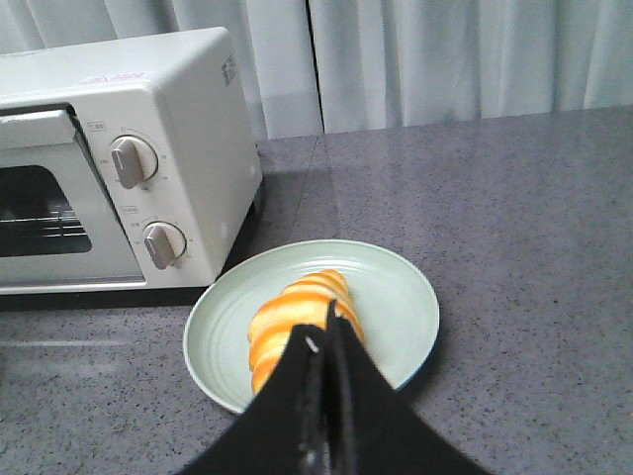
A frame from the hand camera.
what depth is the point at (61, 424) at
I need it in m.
0.355 m
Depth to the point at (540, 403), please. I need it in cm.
31.5 cm
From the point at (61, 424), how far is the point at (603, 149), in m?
0.626 m
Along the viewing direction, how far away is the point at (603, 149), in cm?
59.0 cm
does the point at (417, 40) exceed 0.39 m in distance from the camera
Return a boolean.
true
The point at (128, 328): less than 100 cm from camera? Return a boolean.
true
